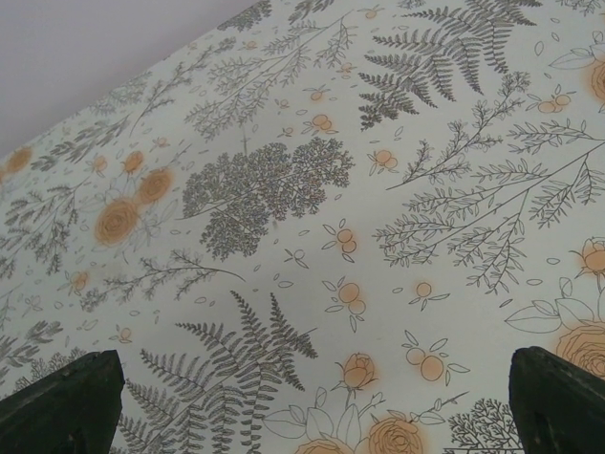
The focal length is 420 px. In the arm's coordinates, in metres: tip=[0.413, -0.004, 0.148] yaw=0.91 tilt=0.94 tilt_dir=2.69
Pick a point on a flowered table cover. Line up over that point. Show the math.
Flowered table cover: at (378, 196)
Where the gripper would land: (390, 408)
Offset right in the picture ≈ 0.005 m (measured in the arm's xy plane; from this camera angle, the point appears left of the landing spot)
Offset up in the picture ≈ 0.124 m
Picture right, in the arm's axes = (cos(yaw), sin(yaw)) = (cos(0.91), sin(0.91)) = (0.614, 0.790)
Picture up, in the arm's axes = (-sin(yaw), cos(yaw)) = (-0.790, 0.614)
Move = offset right × picture right + offset up × picture up = 0.005 × (0.614, 0.790) + 0.124 × (-0.790, 0.614) = (-0.095, 0.080) m
Target = tip + move = (0.413, -0.004) + (-0.095, 0.080) = (0.318, 0.076) m
Length of the move = √((-0.095)² + 0.080²) = 0.124 m
Lined up before moving (within 0.02 m)? 0.124 ≥ 0.02, so no
